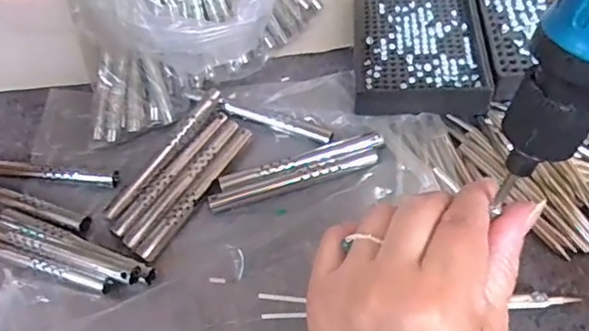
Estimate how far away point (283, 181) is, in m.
0.360
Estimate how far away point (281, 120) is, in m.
0.383
